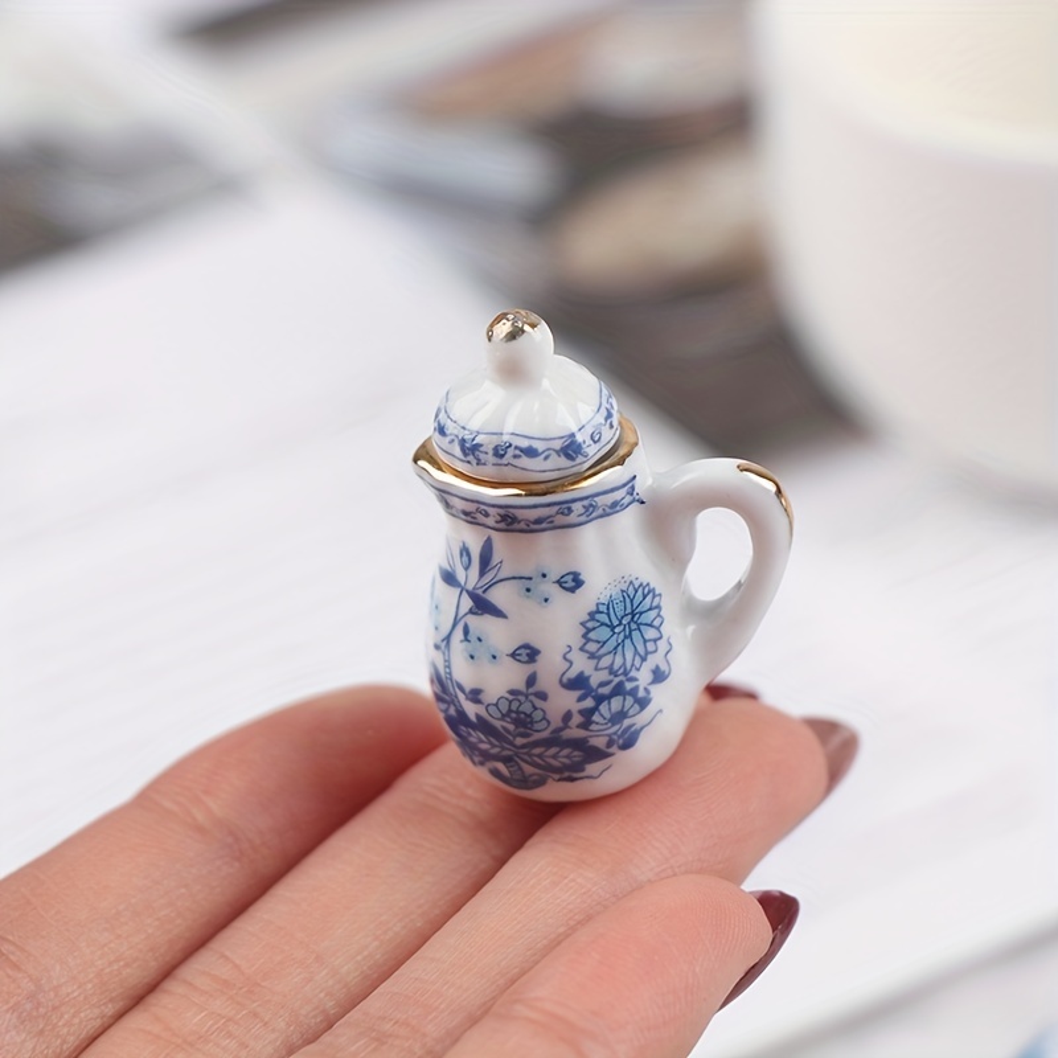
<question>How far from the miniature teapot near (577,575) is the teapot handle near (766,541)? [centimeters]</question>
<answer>1.8</answer>
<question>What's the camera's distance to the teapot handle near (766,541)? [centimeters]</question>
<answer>20.5</answer>
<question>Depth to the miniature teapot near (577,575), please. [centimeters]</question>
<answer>20.0</answer>
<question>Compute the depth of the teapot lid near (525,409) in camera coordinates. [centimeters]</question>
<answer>19.4</answer>
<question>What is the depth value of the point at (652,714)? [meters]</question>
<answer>0.208</answer>
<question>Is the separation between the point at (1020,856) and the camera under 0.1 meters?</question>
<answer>Nope.</answer>
